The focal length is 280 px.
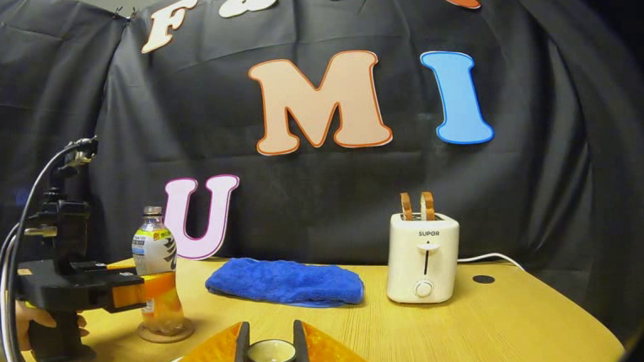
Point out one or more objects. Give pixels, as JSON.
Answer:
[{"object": "table", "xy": [491, 353]}]

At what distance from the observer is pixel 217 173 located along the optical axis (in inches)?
31.33

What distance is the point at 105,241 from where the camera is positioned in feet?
2.823

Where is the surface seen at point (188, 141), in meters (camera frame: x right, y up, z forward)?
(-0.440, 0.160, 0.819)

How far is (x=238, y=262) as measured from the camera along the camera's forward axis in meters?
0.608

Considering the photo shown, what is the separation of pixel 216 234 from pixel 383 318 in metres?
0.579

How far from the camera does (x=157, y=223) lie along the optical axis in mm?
308

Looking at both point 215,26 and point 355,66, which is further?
point 215,26

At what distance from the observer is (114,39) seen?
0.934 metres

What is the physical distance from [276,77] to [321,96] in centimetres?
16.4

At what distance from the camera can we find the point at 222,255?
0.792 meters

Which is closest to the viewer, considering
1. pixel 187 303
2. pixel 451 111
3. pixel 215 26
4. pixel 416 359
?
pixel 416 359

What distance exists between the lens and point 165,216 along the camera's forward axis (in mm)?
807

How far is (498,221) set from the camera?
60.6cm

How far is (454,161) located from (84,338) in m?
0.880

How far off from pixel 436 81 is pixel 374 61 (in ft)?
0.604

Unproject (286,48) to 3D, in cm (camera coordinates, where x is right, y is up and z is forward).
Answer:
(-9.4, 48.5, 76.7)

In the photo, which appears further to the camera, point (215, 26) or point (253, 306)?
point (215, 26)
